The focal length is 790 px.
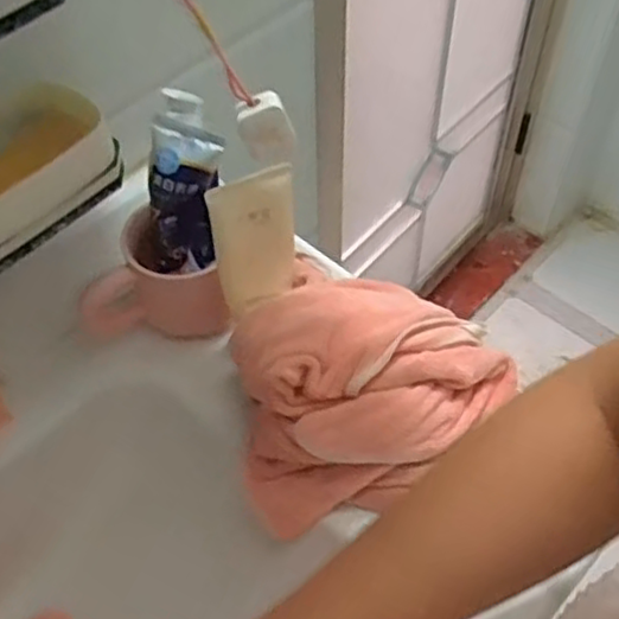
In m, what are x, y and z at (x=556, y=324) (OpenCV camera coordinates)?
(0.461, 0.028, 1.465)

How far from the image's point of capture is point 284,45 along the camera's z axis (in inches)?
29.70

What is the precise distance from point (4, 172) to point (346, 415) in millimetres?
257

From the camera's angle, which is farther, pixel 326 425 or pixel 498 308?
pixel 498 308

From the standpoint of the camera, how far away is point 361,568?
33.3 cm

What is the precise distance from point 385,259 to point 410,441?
0.91 meters

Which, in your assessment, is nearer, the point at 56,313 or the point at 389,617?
the point at 389,617

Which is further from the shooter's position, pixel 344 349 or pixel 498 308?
pixel 498 308

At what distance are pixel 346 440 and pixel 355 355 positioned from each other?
2.13 inches

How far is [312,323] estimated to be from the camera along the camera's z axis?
0.51 m

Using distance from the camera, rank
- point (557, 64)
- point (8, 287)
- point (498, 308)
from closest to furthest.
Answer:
point (8, 287), point (557, 64), point (498, 308)

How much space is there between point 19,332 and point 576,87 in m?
1.11

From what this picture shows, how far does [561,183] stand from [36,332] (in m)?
1.19

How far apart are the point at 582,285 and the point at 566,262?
59 millimetres

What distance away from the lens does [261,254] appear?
0.55 m

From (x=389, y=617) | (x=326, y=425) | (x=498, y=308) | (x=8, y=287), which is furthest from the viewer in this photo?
(x=498, y=308)

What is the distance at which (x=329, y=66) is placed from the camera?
89.6 cm

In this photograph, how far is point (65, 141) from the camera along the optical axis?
19.91 inches

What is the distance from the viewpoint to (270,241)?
544 mm

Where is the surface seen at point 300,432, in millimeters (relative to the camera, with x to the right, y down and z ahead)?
(-6, 78, 497)

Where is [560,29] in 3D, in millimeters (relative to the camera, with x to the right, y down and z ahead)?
(400, -446, 1280)

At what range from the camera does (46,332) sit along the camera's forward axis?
0.59 m

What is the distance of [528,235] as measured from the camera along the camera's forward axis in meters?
1.59
